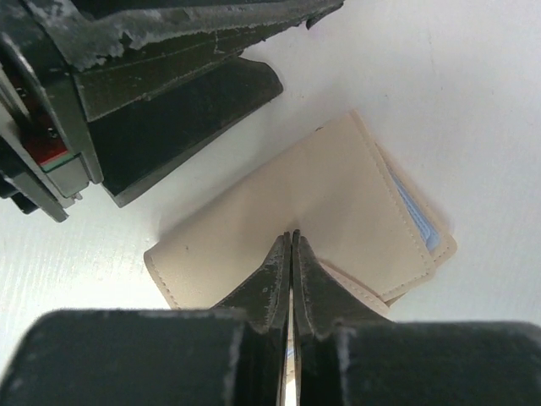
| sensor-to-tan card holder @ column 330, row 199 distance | 14.9 cm |
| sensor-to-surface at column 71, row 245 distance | 16.3 cm |
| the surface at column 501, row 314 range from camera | 16.2 cm |
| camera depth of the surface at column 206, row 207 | 15.8 cm |
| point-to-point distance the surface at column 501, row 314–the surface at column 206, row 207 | 14.4 cm |
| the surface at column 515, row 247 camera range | 15.8 cm |
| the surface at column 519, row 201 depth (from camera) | 15.6 cm |
